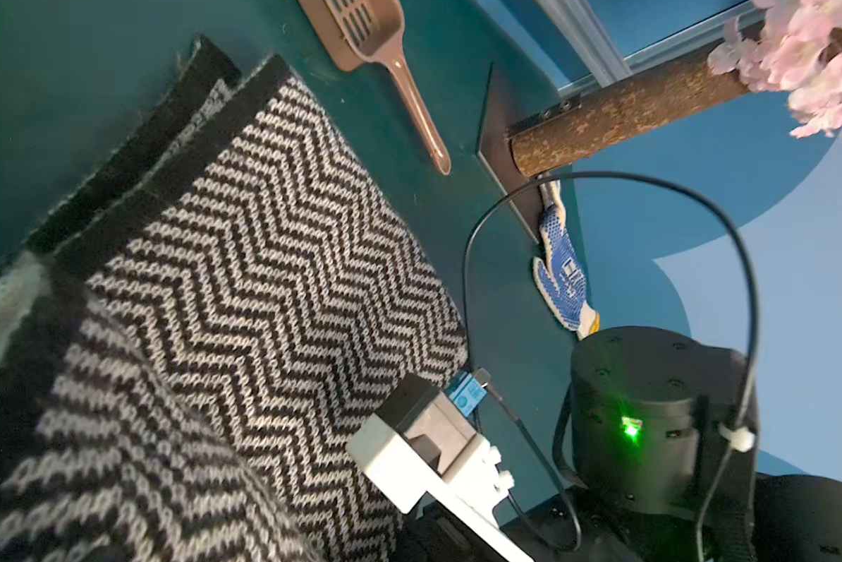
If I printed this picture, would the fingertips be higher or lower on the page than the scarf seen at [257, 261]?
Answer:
Lower
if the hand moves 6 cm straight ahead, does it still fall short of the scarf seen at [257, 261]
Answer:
Yep
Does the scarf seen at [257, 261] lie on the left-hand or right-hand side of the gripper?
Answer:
Left
